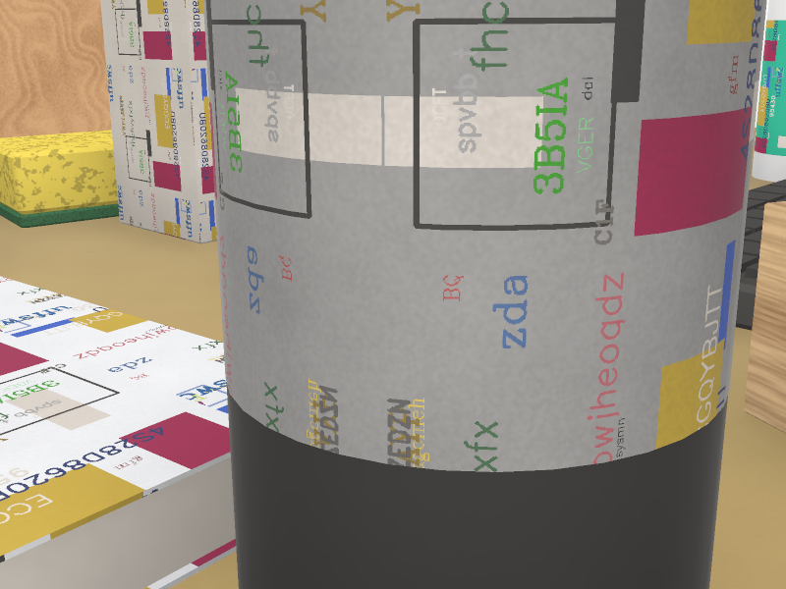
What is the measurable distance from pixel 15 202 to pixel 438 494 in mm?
374

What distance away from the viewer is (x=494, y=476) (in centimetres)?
11.4

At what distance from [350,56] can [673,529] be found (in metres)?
0.073

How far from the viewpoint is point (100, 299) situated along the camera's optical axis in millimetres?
327

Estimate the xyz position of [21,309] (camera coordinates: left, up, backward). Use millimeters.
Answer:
(96, -4, -250)

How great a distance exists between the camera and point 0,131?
0.748 meters

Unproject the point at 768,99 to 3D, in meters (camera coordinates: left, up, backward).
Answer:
(-0.211, 0.110, -0.542)

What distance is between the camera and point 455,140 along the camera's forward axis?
10.4cm

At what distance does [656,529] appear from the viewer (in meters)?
0.124

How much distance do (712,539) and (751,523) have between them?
44mm

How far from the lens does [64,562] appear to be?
14.7 cm

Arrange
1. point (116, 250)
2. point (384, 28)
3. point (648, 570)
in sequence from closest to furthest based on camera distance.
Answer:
1. point (384, 28)
2. point (648, 570)
3. point (116, 250)

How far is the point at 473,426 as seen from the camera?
11.3 centimetres

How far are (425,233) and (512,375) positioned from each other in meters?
0.019

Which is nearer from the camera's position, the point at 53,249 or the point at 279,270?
the point at 279,270

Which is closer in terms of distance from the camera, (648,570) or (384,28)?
(384,28)

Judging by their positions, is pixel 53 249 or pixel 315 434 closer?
pixel 315 434

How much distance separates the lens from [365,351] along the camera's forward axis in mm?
114

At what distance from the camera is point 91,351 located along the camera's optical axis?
0.218 meters

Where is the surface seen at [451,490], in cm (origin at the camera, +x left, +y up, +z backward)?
(-0.7, -2.3, -11.5)

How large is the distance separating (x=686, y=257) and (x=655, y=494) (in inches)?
1.21

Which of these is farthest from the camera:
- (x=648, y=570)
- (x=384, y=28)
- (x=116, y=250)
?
(x=116, y=250)

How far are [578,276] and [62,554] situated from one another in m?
0.090
